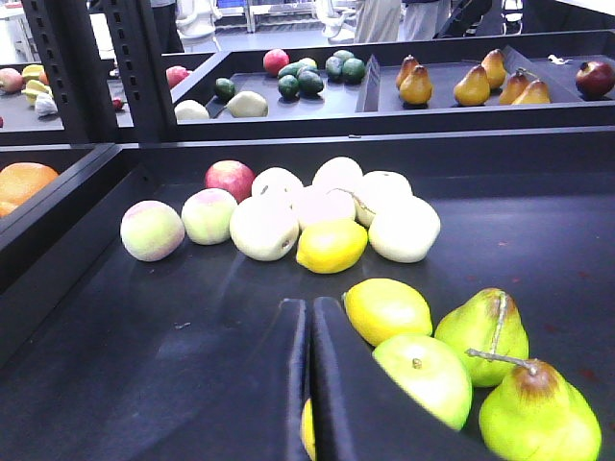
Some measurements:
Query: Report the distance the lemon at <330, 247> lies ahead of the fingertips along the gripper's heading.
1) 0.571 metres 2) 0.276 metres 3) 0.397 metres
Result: 3
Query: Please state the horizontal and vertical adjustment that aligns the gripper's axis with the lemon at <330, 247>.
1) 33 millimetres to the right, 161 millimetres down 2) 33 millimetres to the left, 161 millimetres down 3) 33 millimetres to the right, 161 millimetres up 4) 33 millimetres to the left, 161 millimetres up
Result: 1
